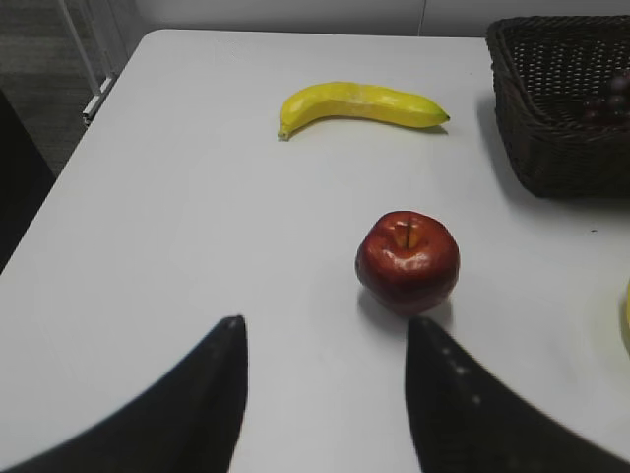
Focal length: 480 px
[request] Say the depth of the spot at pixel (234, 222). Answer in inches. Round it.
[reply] 17 in
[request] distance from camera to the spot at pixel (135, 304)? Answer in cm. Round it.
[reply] 38 cm
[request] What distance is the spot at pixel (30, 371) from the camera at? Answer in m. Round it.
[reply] 0.35 m
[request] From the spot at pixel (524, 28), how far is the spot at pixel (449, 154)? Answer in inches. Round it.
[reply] 6 in
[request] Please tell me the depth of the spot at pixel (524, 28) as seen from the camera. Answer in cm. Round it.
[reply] 48 cm
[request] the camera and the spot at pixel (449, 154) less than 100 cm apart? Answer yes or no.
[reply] Yes
